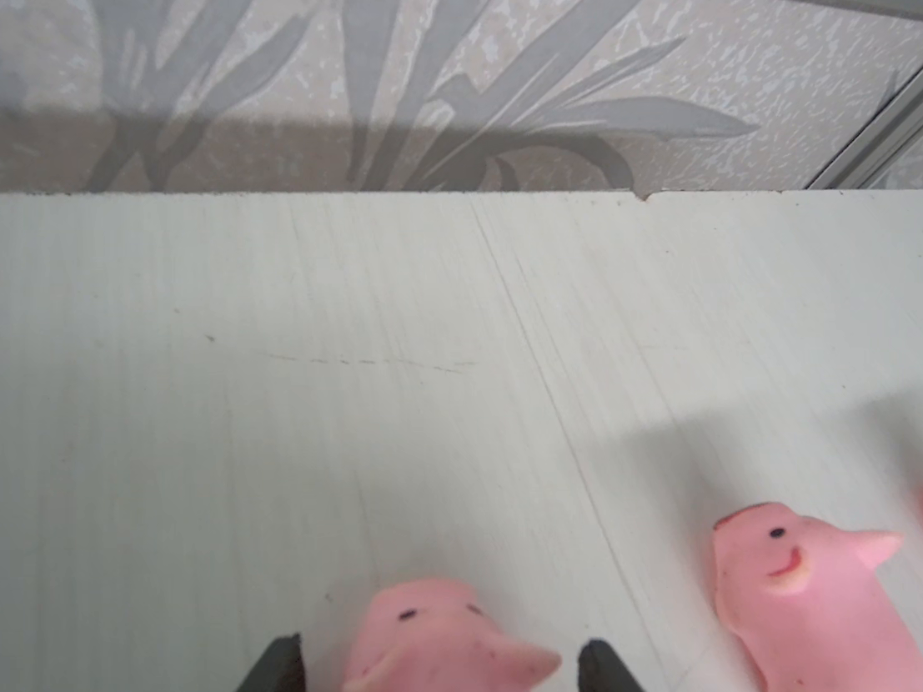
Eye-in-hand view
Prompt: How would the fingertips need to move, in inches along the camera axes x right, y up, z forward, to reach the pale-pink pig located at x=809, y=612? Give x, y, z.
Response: [2.9, 0.1, 0.8]

